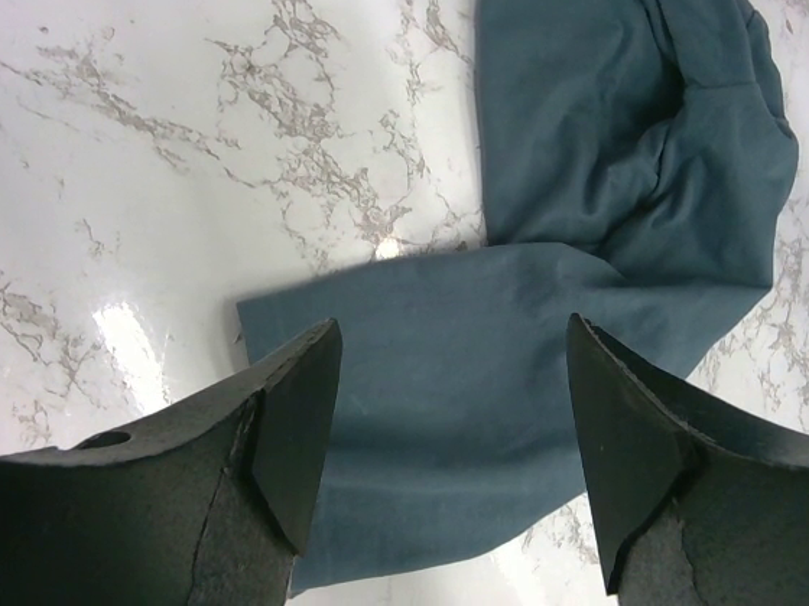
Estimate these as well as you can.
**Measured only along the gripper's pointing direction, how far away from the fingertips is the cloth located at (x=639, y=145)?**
~20 centimetres

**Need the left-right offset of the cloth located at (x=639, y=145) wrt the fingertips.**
12 centimetres to the right

